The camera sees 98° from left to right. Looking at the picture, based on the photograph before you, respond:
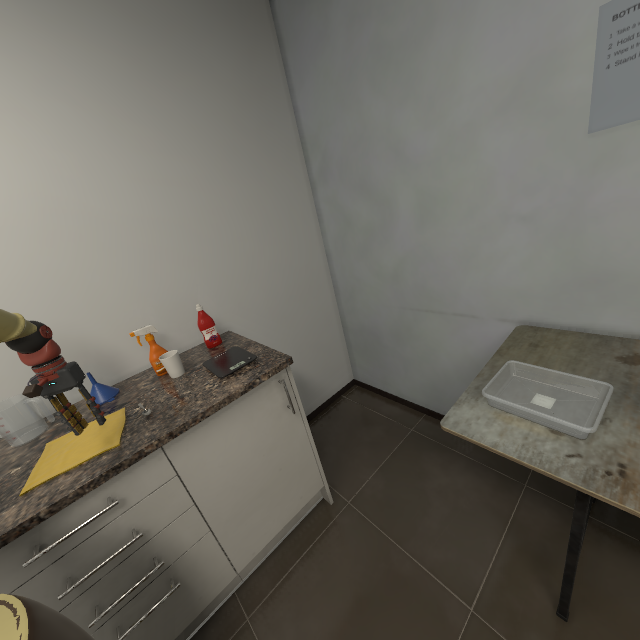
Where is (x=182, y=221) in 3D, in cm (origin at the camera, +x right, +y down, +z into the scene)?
(-66.2, -47.5, 133.1)

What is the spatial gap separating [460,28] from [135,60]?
1259mm

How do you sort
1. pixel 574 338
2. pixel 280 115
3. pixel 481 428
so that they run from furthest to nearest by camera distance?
pixel 280 115 > pixel 574 338 > pixel 481 428

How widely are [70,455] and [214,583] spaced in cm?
72.5

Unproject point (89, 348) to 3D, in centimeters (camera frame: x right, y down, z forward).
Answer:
(-97.7, 12.1, 117.0)

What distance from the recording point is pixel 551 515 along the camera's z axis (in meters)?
1.182

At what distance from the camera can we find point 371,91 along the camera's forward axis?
1.256 metres

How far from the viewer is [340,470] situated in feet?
5.308

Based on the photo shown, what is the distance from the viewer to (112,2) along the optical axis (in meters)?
1.070

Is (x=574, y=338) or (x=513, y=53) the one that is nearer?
(x=513, y=53)

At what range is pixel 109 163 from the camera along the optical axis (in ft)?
3.706

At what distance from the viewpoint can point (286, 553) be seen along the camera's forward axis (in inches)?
50.60

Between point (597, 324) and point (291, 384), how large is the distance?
1172 mm

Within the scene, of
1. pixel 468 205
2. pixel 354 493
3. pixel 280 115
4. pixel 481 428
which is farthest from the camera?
pixel 280 115

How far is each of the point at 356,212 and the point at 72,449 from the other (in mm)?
1598

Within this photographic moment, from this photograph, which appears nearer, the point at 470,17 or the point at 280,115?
the point at 470,17

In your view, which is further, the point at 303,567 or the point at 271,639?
the point at 303,567

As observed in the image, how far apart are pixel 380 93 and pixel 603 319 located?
127.8 centimetres

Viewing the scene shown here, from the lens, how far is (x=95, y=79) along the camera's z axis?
1069 mm

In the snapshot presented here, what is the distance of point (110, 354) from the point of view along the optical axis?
122.0cm

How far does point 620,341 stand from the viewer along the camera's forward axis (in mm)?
952

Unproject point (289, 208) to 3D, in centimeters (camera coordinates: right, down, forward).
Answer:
(-18.8, -68.6, 170.0)

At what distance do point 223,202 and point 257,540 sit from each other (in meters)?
1.583
